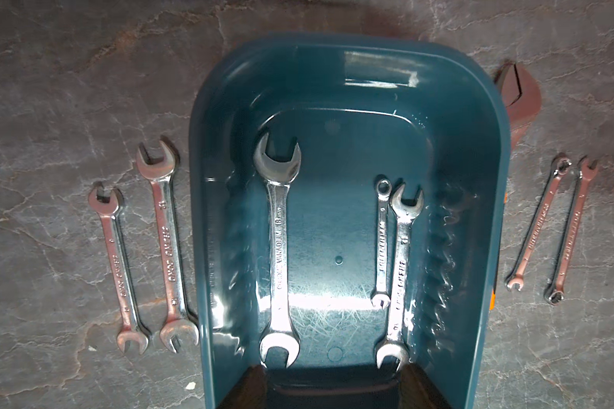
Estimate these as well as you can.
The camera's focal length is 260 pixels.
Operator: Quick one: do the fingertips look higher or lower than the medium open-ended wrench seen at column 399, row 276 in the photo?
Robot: Lower
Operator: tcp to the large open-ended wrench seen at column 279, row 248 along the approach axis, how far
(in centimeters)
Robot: About 10.8 cm
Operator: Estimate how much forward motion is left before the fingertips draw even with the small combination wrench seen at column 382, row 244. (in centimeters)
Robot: About 11.6 cm
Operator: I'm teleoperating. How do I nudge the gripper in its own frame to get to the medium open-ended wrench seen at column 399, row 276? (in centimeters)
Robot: Right by 5.4 cm, then down by 3.9 cm, then forward by 11.1 cm
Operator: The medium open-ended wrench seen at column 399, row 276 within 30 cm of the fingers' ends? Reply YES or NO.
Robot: YES
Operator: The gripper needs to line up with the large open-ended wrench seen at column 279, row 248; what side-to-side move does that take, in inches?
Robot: Left by 1.6 in
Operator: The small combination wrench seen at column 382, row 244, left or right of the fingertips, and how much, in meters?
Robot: Right by 0.039 m
